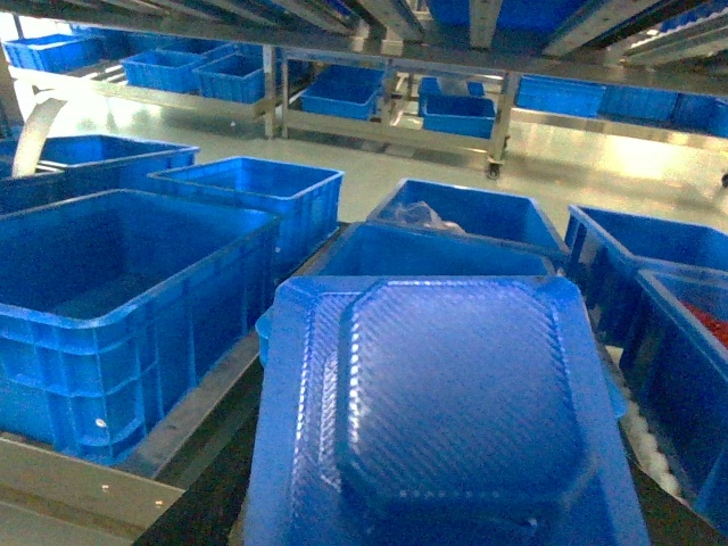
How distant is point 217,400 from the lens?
1.779ft

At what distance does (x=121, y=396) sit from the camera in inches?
17.38

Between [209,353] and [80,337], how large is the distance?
20.9 cm

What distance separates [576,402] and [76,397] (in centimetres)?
48.1

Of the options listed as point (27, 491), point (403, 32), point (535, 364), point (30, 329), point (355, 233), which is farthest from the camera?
point (403, 32)

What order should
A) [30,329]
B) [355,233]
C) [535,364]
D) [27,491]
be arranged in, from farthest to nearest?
1. [355,233]
2. [27,491]
3. [30,329]
4. [535,364]

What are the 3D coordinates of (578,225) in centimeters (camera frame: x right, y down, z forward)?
(47.0, -13.0, 105.3)

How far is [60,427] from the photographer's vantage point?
1.456 ft

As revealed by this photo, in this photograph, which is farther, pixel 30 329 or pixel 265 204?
pixel 265 204

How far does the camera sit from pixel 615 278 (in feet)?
2.627

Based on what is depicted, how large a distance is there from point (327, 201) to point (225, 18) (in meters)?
0.473

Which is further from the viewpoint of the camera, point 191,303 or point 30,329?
point 191,303

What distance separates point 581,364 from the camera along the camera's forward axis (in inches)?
2.55

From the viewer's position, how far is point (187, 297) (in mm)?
514

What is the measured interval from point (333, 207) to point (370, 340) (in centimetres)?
117.3

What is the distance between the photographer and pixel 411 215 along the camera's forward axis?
3.365 ft

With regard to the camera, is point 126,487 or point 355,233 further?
point 355,233

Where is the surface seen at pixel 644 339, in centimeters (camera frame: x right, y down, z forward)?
(40.4, 8.7, 68.1)

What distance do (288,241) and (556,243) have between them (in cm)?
51.4

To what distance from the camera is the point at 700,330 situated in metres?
0.532

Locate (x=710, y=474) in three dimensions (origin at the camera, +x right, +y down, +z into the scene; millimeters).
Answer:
(351, 203, 475)

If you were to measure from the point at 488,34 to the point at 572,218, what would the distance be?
0.511m

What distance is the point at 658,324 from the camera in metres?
0.646
